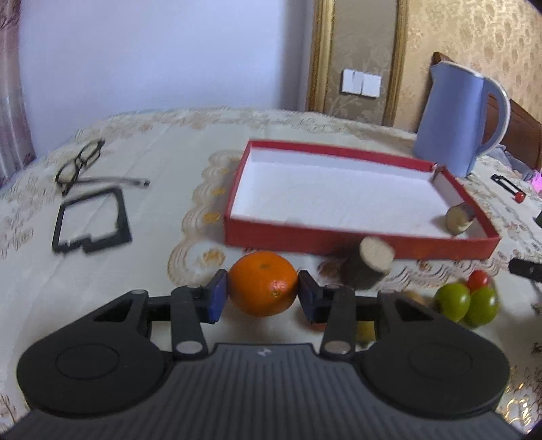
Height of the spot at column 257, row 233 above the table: 2.2 centimetres
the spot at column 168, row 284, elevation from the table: 0.0 centimetres
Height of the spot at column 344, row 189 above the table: 0.0 centimetres
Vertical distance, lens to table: 15.5 centimetres
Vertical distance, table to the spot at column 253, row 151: 1.8 centimetres
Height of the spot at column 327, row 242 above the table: 2.0 centimetres
